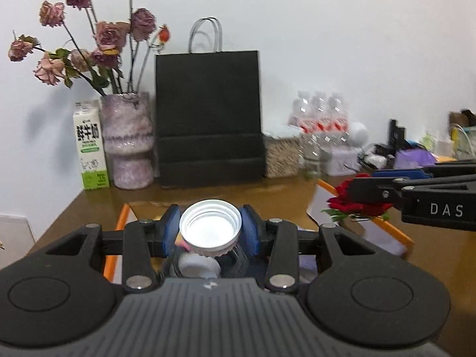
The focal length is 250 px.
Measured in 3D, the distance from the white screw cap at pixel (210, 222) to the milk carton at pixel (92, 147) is 54.6 centimetres.
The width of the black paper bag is 25.7 centimetres.
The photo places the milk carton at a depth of 58.7 centimetres.
